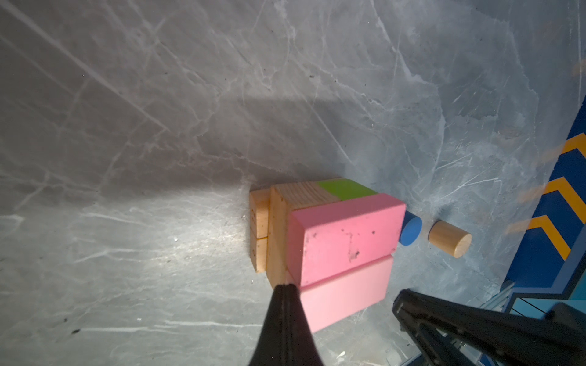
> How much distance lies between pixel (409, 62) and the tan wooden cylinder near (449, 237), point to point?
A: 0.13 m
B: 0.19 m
B
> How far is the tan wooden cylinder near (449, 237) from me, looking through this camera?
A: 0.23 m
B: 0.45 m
A
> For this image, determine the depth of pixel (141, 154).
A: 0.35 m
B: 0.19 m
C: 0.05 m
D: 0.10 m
D
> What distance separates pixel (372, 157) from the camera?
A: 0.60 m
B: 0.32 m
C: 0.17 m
C
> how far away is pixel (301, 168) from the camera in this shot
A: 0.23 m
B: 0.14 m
B
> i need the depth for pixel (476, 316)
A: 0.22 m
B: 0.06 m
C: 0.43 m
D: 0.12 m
D
